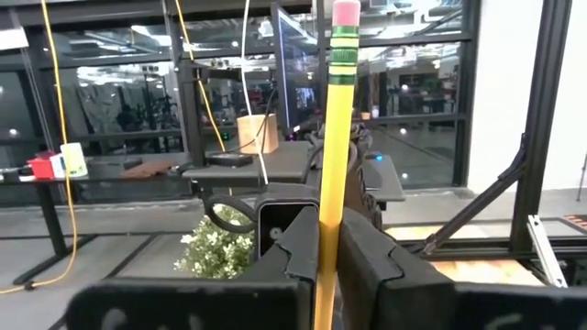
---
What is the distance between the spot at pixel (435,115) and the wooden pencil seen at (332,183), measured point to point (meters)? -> 3.69
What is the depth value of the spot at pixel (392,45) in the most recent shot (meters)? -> 3.24
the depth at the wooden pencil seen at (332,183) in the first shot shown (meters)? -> 0.09
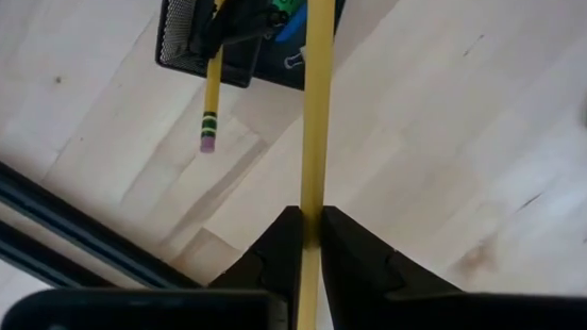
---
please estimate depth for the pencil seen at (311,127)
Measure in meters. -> 0.09
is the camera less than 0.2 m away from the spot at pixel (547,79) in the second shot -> No.
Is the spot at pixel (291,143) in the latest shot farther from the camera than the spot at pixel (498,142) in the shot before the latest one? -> No.
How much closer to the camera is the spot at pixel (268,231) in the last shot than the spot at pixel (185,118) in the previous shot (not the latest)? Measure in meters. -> 1.05
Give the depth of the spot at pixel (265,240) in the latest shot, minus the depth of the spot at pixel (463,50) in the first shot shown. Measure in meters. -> -3.13
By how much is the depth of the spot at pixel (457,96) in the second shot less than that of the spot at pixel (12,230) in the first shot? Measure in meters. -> 2.64
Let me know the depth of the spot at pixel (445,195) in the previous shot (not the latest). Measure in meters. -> 3.34
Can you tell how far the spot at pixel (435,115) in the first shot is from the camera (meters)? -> 3.37
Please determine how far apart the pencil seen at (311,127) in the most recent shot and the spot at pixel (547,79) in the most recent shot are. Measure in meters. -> 0.31
